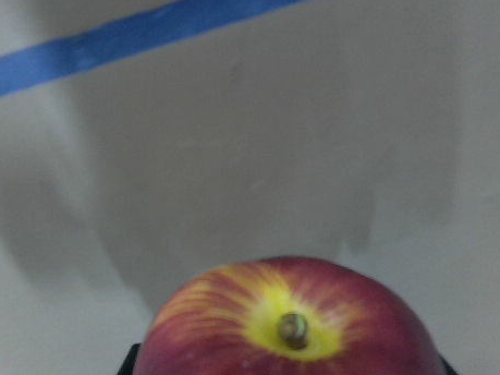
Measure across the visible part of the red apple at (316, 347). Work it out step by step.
Real span ≈ 7.5 cm
Edge pixels: (141, 347), (434, 347)
Apparent span = 434 − 141 = 293 px
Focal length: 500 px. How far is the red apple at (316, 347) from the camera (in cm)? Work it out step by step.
Depth = focal length × real span / apparent span = 500 × 7.5 / 293 = 12.8 cm
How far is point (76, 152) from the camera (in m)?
0.17
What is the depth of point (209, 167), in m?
0.17
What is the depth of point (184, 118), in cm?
16.5
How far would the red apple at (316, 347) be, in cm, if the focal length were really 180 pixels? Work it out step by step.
Depth = focal length × real span / apparent span = 180 × 7.5 / 293 = 4.6 cm
